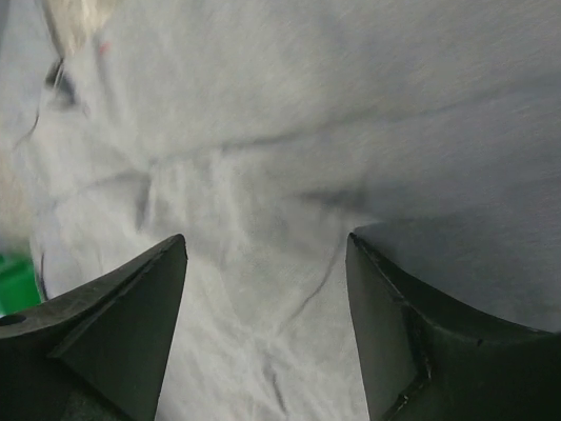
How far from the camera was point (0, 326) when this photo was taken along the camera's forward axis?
0.236 ft

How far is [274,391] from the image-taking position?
9.19 inches

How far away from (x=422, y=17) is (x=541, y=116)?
0.038m

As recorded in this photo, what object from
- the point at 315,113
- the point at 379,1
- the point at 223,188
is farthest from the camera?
the point at 223,188

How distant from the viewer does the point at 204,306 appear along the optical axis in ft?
0.818

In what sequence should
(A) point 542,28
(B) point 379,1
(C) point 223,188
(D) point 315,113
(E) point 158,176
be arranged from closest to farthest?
(A) point 542,28, (B) point 379,1, (D) point 315,113, (C) point 223,188, (E) point 158,176

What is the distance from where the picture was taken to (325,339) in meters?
0.183

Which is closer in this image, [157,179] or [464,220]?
[464,220]

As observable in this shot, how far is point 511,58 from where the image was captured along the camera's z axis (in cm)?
9.4

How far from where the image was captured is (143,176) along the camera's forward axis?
236 mm

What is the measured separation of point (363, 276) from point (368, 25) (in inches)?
2.76

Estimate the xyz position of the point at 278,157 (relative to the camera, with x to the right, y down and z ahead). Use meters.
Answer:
(-0.001, -0.020, 0.157)

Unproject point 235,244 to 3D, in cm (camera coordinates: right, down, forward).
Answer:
(-2.2, 1.6, 20.1)

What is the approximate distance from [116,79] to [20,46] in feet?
0.426

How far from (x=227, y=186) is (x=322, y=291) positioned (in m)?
0.062

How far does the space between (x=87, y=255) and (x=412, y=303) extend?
0.345m

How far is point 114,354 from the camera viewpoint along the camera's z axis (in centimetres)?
8.7

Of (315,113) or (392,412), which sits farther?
(315,113)

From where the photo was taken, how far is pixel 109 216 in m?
0.296

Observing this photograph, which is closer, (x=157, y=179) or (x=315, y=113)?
(x=315, y=113)

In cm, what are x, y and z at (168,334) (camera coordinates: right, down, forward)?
(-3.4, 3.8, 12.8)

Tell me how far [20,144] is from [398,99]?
0.382m

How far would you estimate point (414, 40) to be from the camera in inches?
4.20
